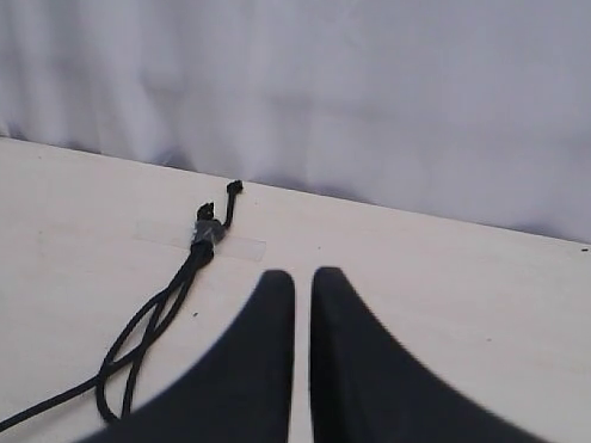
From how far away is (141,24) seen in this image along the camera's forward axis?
628mm

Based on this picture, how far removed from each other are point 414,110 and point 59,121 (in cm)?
44.3

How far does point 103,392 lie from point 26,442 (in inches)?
2.38

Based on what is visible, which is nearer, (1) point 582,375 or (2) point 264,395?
(2) point 264,395

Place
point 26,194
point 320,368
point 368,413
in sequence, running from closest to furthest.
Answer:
point 368,413 → point 320,368 → point 26,194

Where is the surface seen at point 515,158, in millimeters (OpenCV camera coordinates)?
(227, -66, 612)

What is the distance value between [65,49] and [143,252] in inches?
10.41

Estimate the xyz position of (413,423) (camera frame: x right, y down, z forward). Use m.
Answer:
(0.013, 0.021, 0.065)

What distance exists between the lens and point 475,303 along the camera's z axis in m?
0.570

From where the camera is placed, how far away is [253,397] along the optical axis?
71 mm

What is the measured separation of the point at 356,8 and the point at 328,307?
0.515 metres

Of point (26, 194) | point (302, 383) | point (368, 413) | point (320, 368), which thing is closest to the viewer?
point (368, 413)

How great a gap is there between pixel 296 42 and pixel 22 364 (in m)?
0.390

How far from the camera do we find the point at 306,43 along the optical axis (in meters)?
0.594

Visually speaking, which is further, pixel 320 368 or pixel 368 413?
pixel 320 368

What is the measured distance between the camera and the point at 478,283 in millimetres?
593

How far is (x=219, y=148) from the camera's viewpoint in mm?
706

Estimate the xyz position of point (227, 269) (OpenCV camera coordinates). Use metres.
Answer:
(-0.068, 0.047, 0.590)

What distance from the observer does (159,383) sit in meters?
0.481

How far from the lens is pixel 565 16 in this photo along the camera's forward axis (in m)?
0.517

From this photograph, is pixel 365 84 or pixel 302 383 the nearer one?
pixel 302 383

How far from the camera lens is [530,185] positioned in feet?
2.058

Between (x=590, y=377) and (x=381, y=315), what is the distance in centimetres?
17.6
